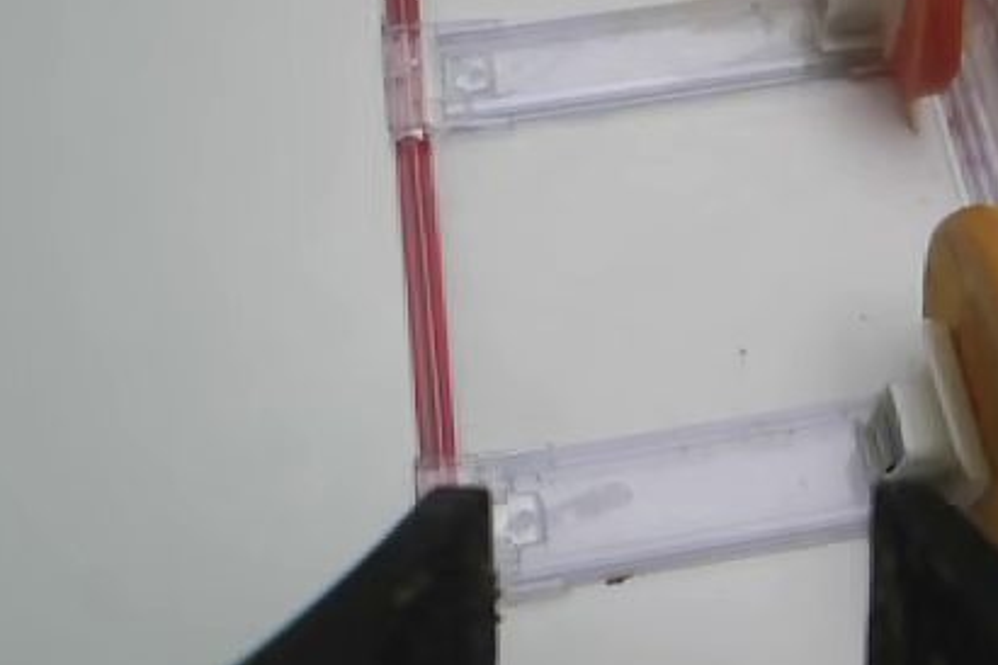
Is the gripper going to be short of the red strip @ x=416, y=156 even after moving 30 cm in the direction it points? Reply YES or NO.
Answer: NO.
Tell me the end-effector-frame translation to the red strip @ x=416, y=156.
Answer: You'd move 8 cm left, 2 cm down and 25 cm forward.
